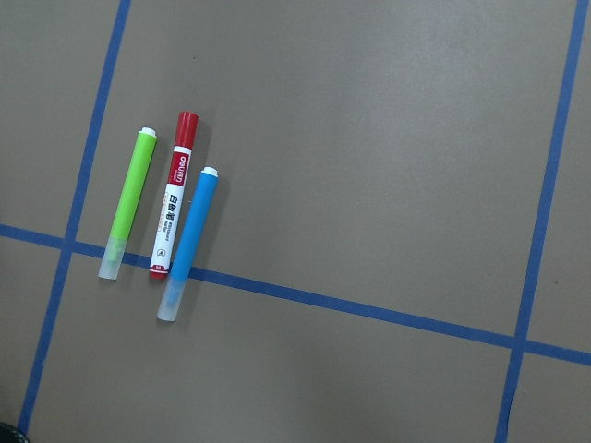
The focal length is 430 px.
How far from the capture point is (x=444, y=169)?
1.202 ft

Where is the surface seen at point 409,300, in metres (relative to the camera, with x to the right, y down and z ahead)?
(0.096, 0.068, 0.360)

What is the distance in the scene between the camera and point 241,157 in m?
0.374

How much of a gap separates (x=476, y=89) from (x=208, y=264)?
0.277 meters

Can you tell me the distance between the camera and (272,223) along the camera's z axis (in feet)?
1.209

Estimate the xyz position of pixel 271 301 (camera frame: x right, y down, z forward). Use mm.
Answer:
(-21, 69, 364)

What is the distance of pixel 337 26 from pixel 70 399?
399 millimetres

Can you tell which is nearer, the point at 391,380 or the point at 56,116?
the point at 391,380

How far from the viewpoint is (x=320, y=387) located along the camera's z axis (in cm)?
35.7

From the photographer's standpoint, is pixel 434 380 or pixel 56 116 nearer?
pixel 434 380

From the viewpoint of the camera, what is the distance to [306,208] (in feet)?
1.209

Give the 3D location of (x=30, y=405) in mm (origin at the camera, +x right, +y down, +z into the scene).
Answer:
(-228, 159, 363)

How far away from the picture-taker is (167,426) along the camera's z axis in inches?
14.13

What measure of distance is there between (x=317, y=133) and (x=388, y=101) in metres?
0.068

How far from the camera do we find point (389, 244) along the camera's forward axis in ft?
1.194

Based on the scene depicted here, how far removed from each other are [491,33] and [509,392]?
12.12 inches

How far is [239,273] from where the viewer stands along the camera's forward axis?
36.7 centimetres

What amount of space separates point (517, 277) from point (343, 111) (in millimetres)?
204

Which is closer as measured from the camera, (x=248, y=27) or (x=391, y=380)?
(x=391, y=380)

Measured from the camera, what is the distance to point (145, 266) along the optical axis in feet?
1.215

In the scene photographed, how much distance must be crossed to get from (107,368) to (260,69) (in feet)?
0.958
